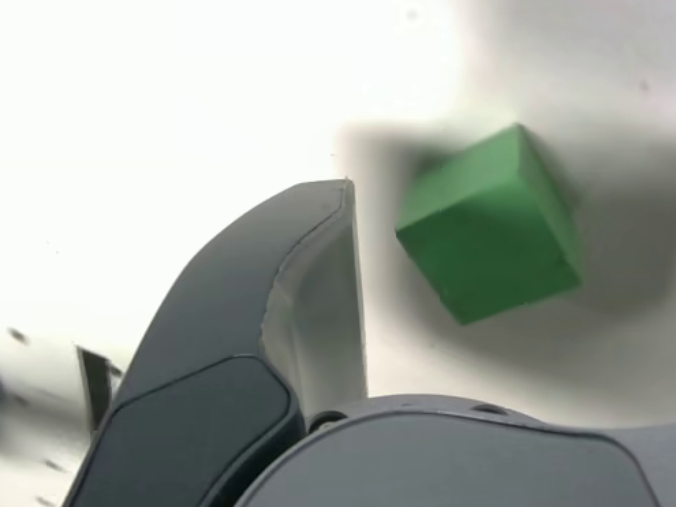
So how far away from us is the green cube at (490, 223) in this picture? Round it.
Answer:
roughly 15 centimeters
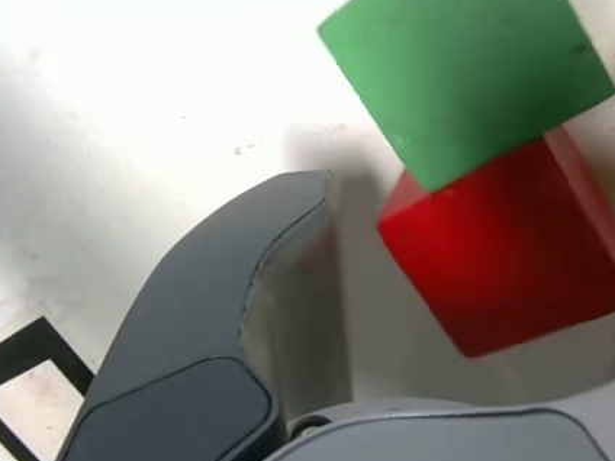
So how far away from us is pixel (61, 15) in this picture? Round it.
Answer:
roughly 17 centimeters
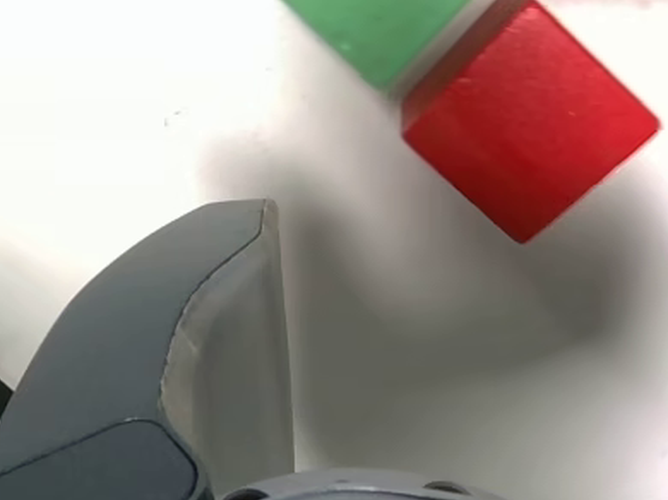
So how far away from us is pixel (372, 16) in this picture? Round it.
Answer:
roughly 15 centimeters
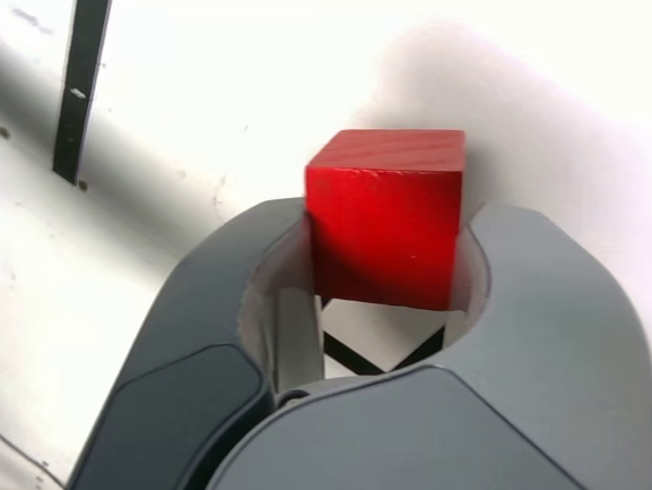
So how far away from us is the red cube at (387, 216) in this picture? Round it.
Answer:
roughly 11 centimeters
